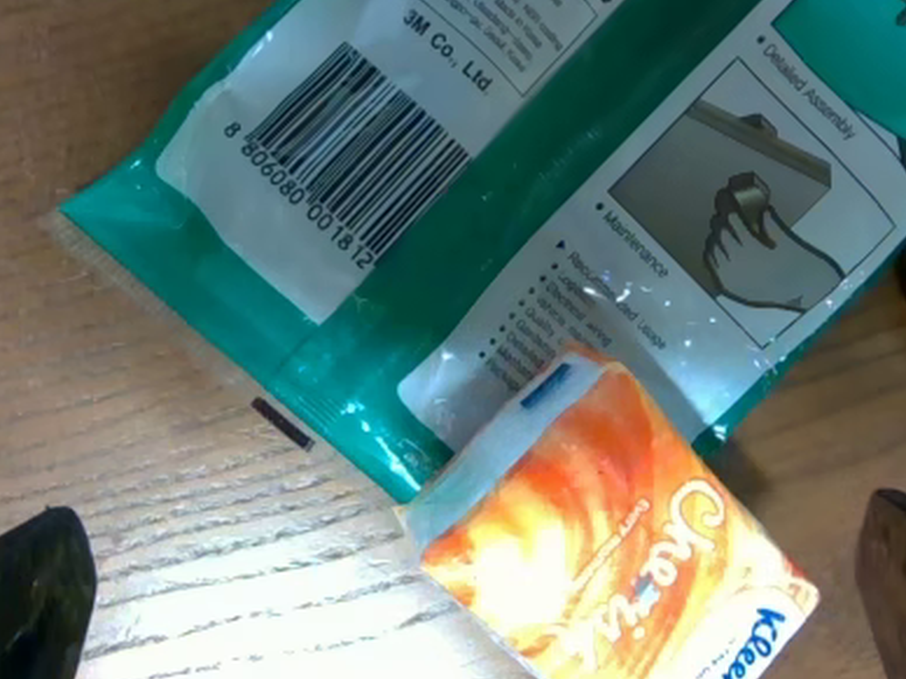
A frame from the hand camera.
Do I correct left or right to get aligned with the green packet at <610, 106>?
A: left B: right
B
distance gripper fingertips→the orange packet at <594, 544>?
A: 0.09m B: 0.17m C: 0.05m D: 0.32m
C
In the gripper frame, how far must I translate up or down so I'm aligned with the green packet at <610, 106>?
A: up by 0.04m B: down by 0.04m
A
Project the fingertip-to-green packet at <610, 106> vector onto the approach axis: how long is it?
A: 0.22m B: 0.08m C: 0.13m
B
